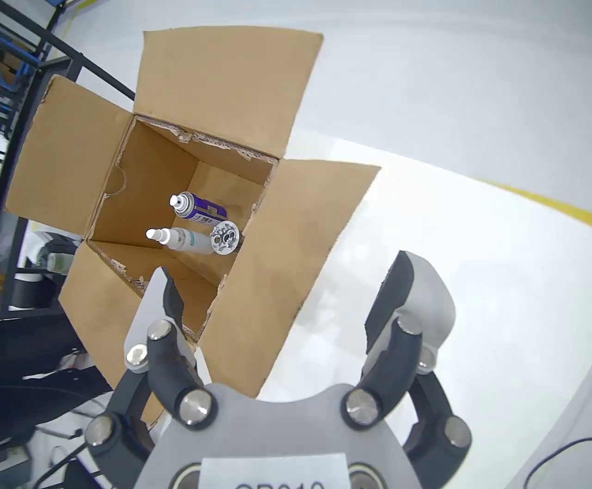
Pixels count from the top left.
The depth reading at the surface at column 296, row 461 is 0.046 m.
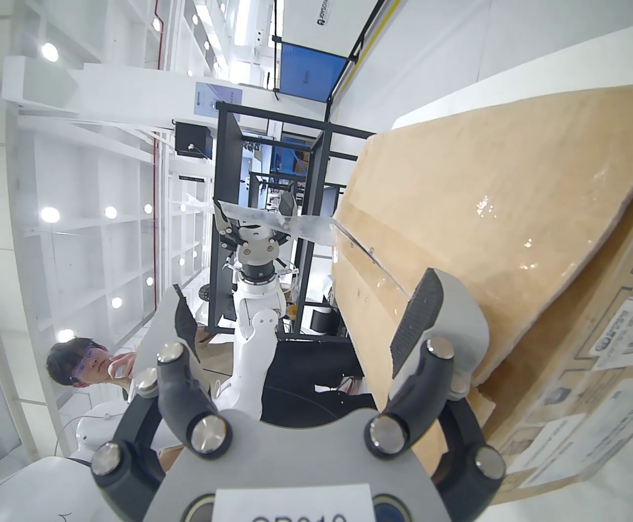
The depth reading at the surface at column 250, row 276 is 0.425 m.
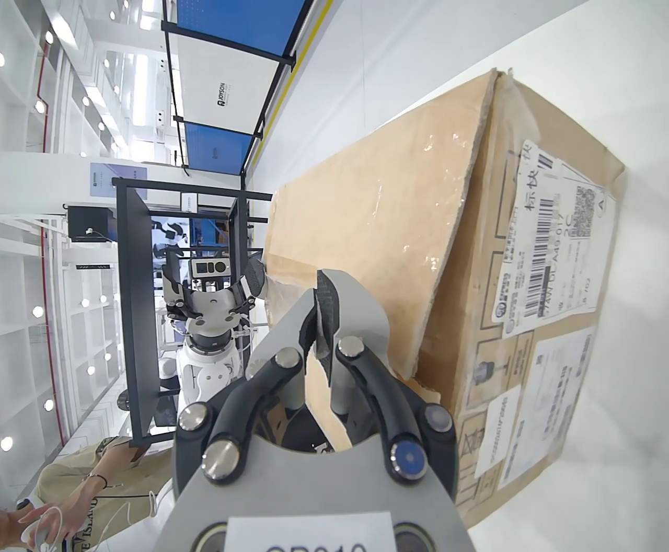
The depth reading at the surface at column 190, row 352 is 0.386 m.
